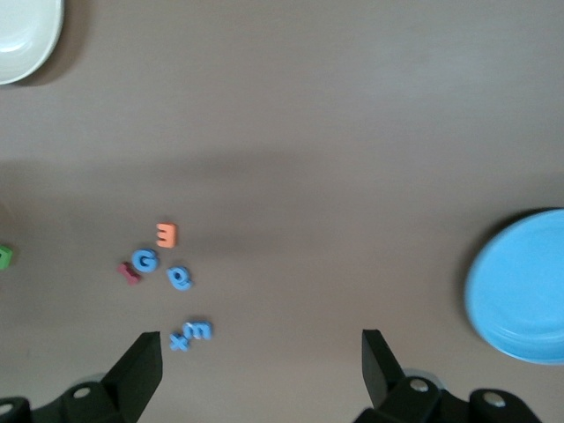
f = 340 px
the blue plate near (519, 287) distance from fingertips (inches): 15.5
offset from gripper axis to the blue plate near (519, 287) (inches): right: 11.9, down: 2.4
